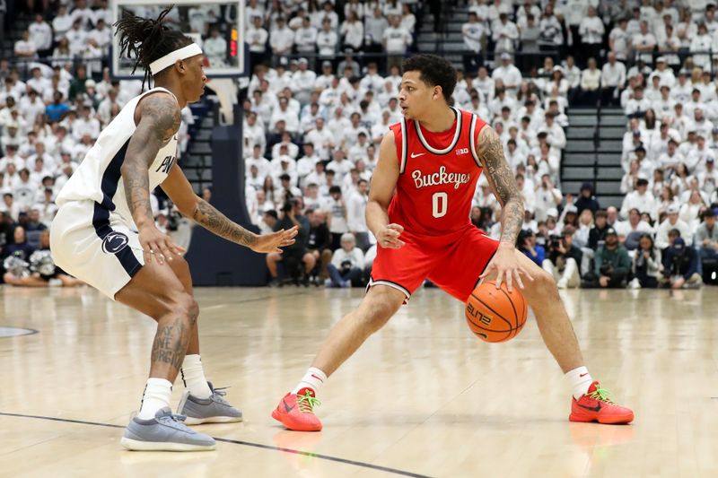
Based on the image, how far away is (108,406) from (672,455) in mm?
2877

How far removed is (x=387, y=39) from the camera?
22.0 metres

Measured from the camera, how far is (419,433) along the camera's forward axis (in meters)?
4.81

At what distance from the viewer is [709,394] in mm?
5926

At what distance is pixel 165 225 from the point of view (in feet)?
55.9

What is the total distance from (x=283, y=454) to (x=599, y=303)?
9106mm

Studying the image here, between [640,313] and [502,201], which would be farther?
[640,313]

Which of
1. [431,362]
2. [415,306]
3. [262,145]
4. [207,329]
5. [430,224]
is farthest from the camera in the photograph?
[262,145]

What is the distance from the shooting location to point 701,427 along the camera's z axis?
4938 mm

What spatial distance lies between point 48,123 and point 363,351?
578 inches

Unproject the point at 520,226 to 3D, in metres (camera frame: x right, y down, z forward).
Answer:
(0.79, -0.06, 5.18)

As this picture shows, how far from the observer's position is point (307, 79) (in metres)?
21.2

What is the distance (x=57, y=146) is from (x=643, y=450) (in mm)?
17532

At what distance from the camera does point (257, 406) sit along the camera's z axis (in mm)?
5582

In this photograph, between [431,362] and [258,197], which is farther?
[258,197]

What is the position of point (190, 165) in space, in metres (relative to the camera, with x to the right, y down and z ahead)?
(-3.27, -1.43, 20.59)

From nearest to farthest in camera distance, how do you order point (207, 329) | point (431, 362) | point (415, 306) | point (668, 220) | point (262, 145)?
point (431, 362) < point (207, 329) < point (415, 306) < point (668, 220) < point (262, 145)

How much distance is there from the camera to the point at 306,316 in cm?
1131

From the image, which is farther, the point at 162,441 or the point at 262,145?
the point at 262,145

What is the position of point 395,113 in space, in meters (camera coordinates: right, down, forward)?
(0.68, -2.34, 19.73)

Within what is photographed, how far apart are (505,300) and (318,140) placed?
15241mm

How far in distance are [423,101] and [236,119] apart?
39.2 feet

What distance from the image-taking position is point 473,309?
4.95 metres
